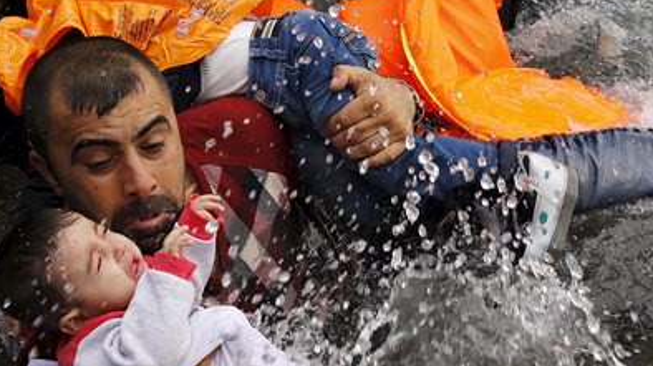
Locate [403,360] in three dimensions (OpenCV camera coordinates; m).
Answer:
(0.20, 0.45, 2.97)

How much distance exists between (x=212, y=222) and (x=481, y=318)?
936 millimetres

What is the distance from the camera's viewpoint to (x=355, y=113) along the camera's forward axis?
2.86m

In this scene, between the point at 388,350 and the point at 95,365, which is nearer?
the point at 95,365

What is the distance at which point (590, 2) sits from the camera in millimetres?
4757

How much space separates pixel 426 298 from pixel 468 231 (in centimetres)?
21

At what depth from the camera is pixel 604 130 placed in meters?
3.31

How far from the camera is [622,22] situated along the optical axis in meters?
4.60

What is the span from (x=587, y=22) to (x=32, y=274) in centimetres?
285

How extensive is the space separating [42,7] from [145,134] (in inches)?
28.6

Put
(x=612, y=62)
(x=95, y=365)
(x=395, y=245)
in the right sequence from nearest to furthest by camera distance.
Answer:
1. (x=95, y=365)
2. (x=395, y=245)
3. (x=612, y=62)

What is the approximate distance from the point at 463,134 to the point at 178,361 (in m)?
1.30

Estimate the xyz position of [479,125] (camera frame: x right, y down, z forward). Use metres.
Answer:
(0.42, -0.16, 3.29)

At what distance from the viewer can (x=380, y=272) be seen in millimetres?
3137

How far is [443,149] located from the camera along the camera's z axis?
3.02m

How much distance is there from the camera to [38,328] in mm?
2478

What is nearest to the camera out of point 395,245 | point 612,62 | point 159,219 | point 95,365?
point 95,365

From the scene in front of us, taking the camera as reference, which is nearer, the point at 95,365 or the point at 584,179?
the point at 95,365

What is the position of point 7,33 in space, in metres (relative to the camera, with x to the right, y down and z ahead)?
(-0.83, -0.39, 3.04)

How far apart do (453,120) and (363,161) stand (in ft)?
1.59

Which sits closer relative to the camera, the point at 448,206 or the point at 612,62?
the point at 448,206

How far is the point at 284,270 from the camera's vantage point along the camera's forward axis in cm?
291

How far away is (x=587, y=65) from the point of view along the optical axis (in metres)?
4.29
